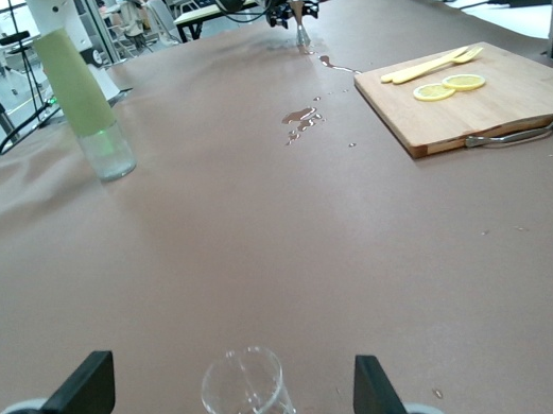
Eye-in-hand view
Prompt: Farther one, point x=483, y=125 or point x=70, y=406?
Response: Point x=483, y=125.

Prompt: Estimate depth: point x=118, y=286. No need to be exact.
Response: 432 millimeters.

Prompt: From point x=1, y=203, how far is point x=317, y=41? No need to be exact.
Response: 861 millimeters.

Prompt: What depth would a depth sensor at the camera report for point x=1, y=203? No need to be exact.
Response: 716 millimeters.

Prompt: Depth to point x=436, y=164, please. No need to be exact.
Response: 479 millimeters.

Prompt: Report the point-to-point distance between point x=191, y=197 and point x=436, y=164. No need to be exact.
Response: 314 millimeters.

